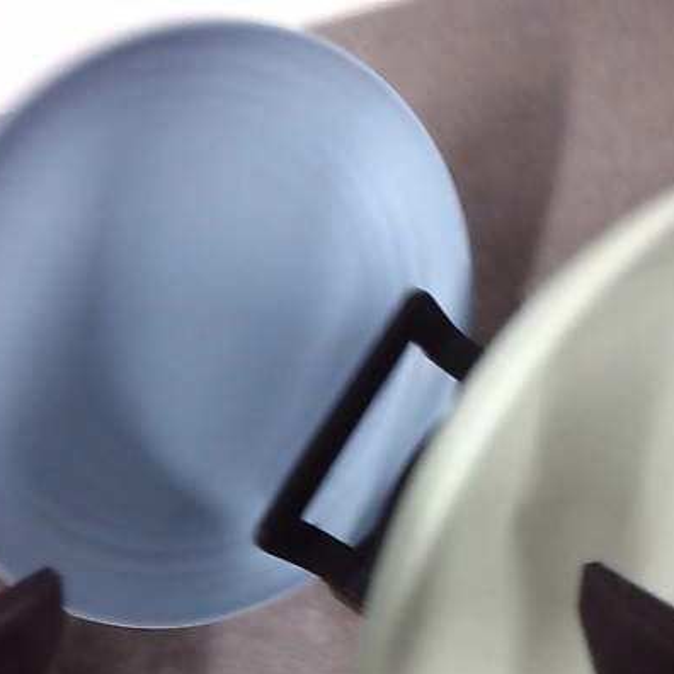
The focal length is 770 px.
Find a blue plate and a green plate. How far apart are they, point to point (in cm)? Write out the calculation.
Blue plate: pixel (186, 325), depth ≈ 26.8 cm
Green plate: pixel (630, 477), depth ≈ 17.1 cm
Offset in the image plane ≈ 12.3 cm
Depth offset = 26.8 − 17.1 = 9.7 cm
Distance = √(offset in the image plane² + depth offset²) = √(12.3² + 9.7²) = 15.7 cm
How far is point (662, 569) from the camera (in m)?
0.188
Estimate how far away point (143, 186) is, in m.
0.246
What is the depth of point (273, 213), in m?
0.273
